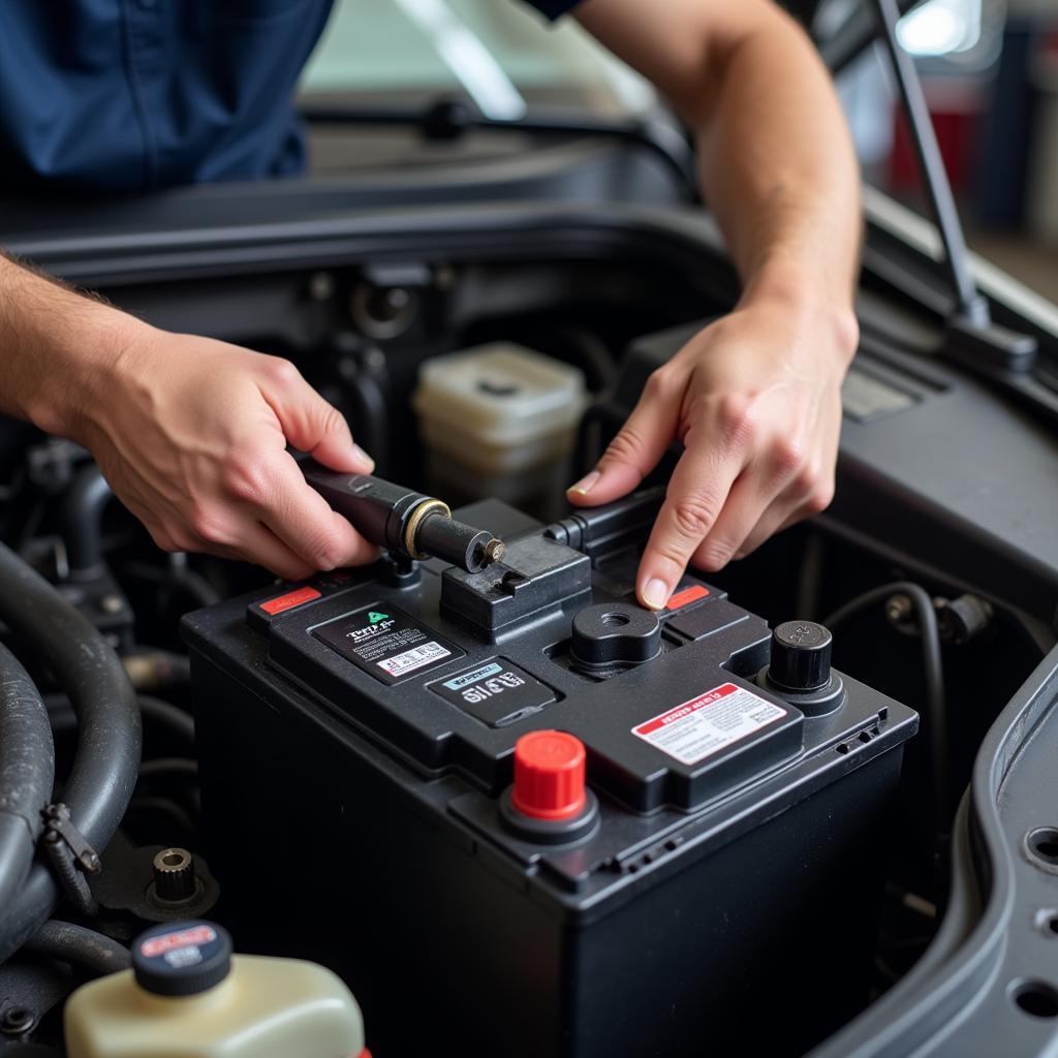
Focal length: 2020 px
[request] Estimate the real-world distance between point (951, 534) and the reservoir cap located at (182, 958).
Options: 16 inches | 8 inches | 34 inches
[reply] 16 inches
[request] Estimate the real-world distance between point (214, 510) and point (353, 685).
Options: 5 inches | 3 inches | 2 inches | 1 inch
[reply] 5 inches
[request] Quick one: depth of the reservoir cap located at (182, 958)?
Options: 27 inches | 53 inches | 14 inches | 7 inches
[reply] 27 inches
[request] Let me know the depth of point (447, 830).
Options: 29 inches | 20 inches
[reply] 29 inches
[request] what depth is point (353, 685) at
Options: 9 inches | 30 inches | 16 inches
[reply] 30 inches
